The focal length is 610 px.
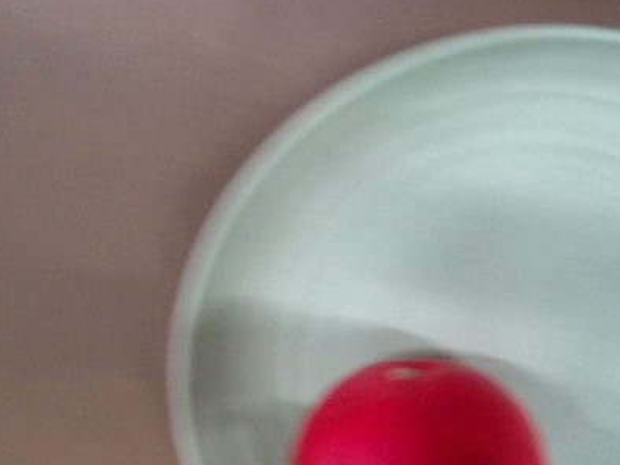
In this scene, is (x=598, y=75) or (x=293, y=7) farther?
(x=293, y=7)

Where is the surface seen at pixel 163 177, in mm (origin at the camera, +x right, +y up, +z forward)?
(-49, 18, 213)

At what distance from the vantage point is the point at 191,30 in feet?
0.666

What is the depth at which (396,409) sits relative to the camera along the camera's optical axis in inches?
6.24

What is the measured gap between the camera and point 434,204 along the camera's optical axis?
19.4cm

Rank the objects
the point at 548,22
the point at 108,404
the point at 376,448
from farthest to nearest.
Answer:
the point at 108,404 > the point at 548,22 > the point at 376,448

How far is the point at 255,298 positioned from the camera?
201mm

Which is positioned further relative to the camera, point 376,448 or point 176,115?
point 176,115

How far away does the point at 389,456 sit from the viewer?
15.1 cm

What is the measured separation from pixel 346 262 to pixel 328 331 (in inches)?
0.99

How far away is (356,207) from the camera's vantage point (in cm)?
19.5

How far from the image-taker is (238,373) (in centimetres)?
20.5

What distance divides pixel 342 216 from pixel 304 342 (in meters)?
0.045

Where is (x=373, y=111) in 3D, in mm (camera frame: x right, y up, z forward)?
(19, 35, 180)

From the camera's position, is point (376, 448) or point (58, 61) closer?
point (376, 448)

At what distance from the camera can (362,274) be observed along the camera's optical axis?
0.660 ft

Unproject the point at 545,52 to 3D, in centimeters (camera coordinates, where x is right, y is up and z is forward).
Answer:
(6.7, 5.1, 16.8)

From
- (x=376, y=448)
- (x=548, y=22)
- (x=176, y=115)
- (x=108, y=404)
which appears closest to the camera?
(x=376, y=448)

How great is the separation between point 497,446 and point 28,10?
0.200 metres

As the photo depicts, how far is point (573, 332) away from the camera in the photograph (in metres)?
0.193

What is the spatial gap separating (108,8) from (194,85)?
37 mm

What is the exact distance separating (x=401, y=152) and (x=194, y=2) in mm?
82
